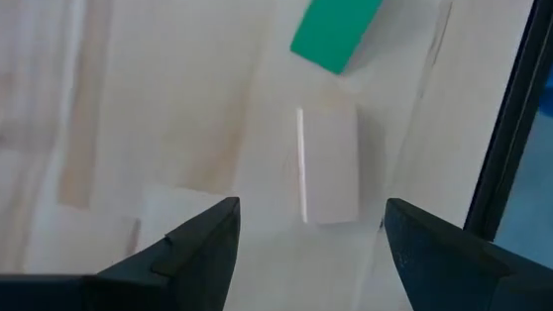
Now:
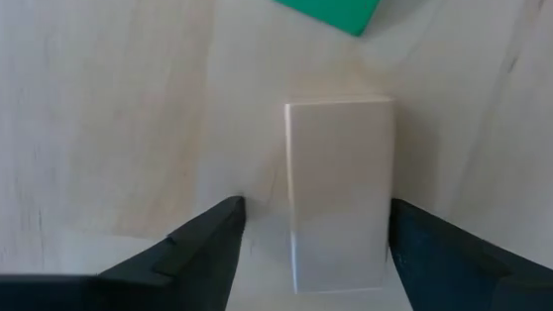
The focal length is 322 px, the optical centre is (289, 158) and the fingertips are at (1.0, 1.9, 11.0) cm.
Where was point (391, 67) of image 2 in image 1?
[356, 93]
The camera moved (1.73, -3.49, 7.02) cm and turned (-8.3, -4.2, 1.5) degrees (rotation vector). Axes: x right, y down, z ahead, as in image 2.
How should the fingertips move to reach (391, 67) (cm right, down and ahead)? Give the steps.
In image 1: (356, 93)
Lens distortion: small
Corrected for the turn = (356, 93) rotated by (8.3, 4.2, -1.5) degrees = (382, 39)
Shift in y = 39 - 67 = -28 px
Pixels from centre = 39 - 158 = -119 px
Depth = (focal length * move down - pixels from centre * move ahead) / shift = (322 * (-3.49) - (-119) * 7.02) / (-28) = (-1123.78 - (-835.38)) / (-28) = -288.4 / (-28) = 10.3 cm
Right of the camera = (x - centre x) * depth / focal length = (391 - 289) * 10.3 / 322 = 3.3 cm
Down from the camera = (y - centre y) * depth / focal length = (67 - 158) * 10.3 / 322 = -2.9 cm
Offset = (right, down, depth) - fingertips = (3.3, -2.9, 10.3) - (1.0, 1.9, 11.0) = (2.3, -4.8, -0.7) cm
If I closed now, would that point be between the fingertips? no
